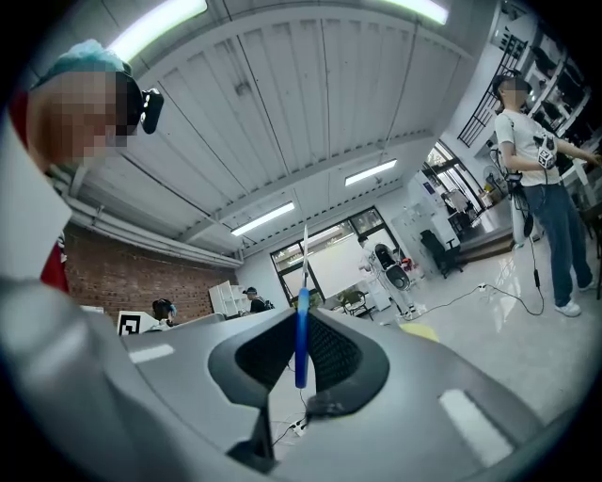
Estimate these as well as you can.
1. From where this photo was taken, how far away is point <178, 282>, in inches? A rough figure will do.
Close to 74 inches.
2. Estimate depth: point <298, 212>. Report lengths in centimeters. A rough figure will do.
The camera is 327 centimeters from point <298, 212>.
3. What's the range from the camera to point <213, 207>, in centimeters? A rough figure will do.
About 202 centimeters from the camera.
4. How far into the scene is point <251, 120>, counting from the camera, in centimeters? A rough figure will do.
117 centimeters or so.
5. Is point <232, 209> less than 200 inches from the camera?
Yes
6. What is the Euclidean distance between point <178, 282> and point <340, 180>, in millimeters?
3601 millimeters or so.
